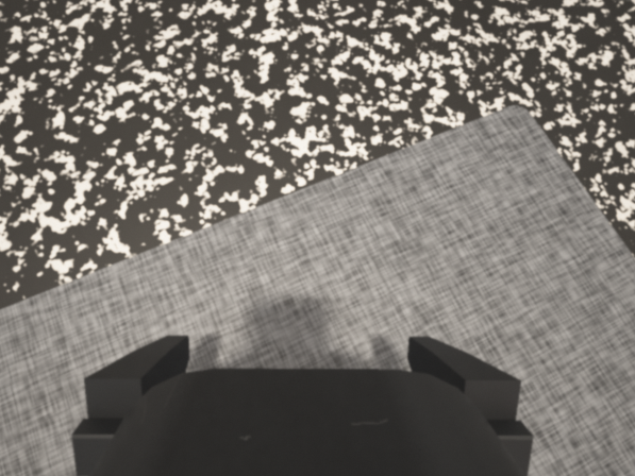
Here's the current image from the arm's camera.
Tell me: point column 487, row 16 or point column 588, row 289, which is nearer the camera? point column 588, row 289
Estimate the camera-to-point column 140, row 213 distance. 21.8 centimetres
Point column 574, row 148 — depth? 25.7 centimetres
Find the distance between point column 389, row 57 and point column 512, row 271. 14.3 centimetres
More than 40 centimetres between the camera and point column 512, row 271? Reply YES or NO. NO
